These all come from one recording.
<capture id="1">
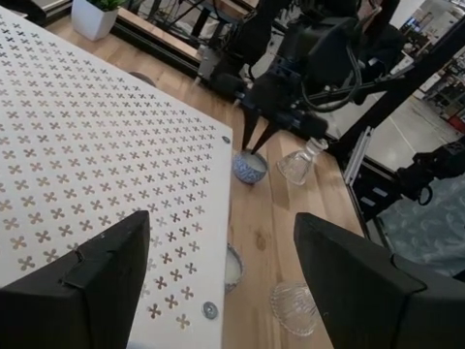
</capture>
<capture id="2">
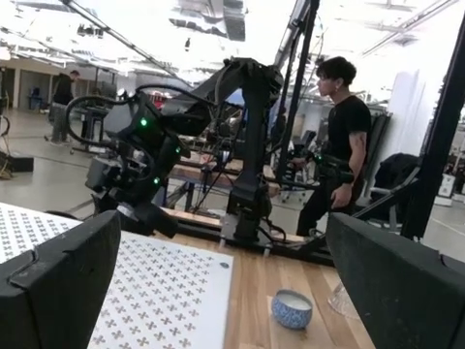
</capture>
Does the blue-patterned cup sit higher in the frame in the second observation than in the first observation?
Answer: No
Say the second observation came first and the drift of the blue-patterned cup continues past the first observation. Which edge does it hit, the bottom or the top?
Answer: The top
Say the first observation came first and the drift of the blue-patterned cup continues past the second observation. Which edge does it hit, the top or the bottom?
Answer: The bottom
